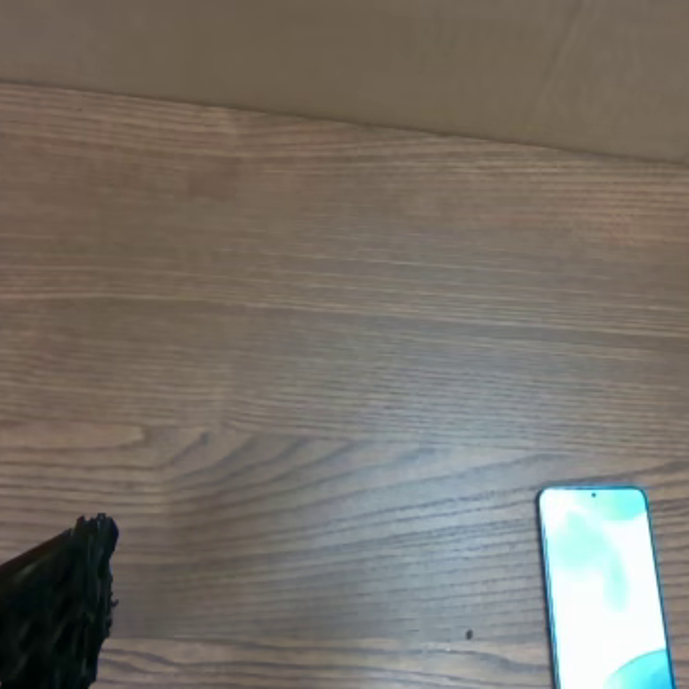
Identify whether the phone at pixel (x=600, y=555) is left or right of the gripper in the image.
right

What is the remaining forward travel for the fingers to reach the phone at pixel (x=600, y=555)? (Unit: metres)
0.231

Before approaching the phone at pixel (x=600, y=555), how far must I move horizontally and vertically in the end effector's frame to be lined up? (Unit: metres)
0.116 to the right, then 0.227 down

